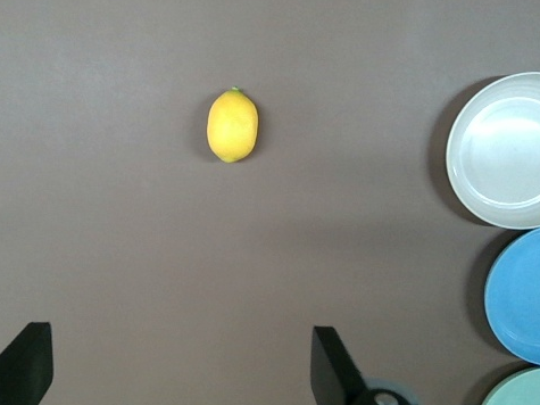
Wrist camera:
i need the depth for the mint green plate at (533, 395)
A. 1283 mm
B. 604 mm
B
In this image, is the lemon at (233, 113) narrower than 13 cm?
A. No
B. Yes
B
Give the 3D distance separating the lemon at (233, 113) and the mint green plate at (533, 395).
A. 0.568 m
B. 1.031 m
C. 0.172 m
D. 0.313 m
A
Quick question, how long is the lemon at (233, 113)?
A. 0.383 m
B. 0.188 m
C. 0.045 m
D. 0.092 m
D
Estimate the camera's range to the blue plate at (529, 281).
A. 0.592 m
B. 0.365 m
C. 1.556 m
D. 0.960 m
A
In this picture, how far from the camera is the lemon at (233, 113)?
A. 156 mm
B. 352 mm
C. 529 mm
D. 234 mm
C
